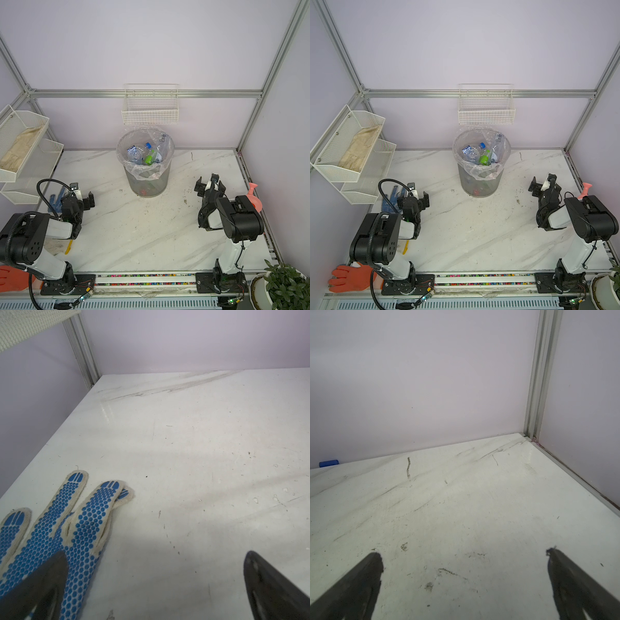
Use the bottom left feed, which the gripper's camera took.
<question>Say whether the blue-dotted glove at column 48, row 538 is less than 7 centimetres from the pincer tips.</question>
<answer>No.</answer>
